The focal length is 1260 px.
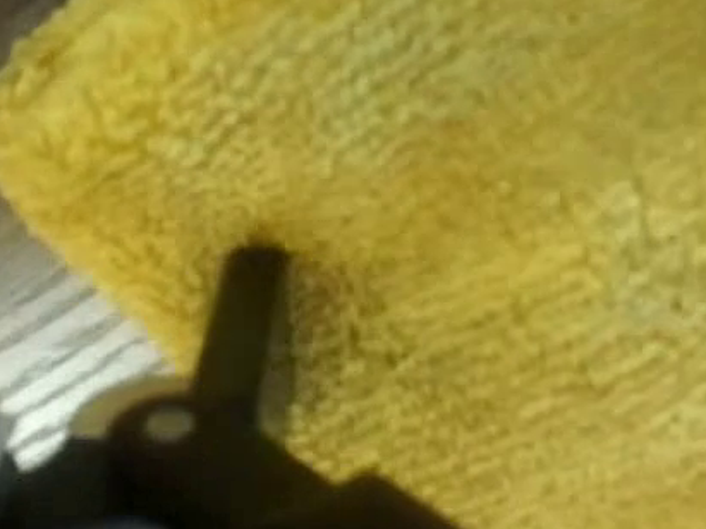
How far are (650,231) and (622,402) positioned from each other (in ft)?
0.085

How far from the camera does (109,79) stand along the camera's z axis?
0.150 meters

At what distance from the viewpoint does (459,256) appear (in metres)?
0.155

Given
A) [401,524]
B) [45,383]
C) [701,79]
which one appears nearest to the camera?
[401,524]

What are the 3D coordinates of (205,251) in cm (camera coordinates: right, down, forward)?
(-1.8, -0.2, 16.1)

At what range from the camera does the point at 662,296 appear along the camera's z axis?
0.153 meters

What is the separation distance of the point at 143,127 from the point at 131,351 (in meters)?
0.050

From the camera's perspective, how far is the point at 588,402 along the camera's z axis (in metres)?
0.164

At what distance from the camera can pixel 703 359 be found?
0.158m

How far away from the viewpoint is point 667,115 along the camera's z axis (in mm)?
141

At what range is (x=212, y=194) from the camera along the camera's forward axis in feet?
0.512

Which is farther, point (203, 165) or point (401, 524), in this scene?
point (203, 165)

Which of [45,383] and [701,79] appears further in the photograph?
[45,383]

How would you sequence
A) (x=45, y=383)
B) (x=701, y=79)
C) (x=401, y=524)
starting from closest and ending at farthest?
(x=401, y=524), (x=701, y=79), (x=45, y=383)

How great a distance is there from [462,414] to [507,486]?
1.3cm

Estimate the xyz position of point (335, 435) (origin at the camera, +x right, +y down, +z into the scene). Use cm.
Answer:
(-0.2, 2.3, 17.3)

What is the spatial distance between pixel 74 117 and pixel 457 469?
0.069m

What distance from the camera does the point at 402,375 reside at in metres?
0.166

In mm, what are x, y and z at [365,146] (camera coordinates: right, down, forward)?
(2, -14, 149)

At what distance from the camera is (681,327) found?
0.510 feet

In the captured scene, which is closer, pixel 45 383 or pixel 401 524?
pixel 401 524

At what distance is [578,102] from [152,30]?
0.050 meters
